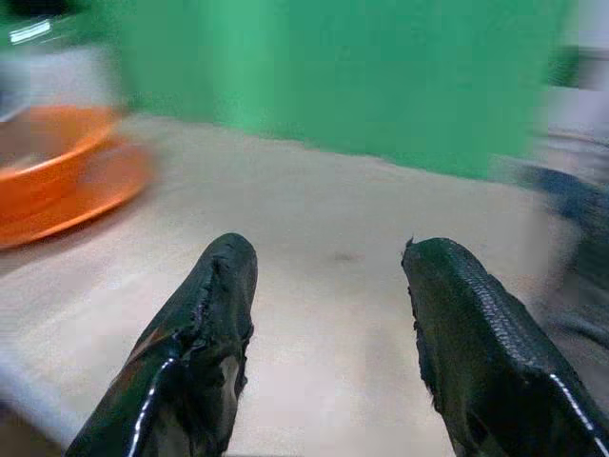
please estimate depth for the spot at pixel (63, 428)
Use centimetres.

18.4 centimetres

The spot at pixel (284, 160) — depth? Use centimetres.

41.7 centimetres

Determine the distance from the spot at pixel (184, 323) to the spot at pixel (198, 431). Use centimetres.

1.8 centimetres

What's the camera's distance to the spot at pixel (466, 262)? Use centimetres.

7.7 centimetres

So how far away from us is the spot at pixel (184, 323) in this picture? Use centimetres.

6.3 centimetres

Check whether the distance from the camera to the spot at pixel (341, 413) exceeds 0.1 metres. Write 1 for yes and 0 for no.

1

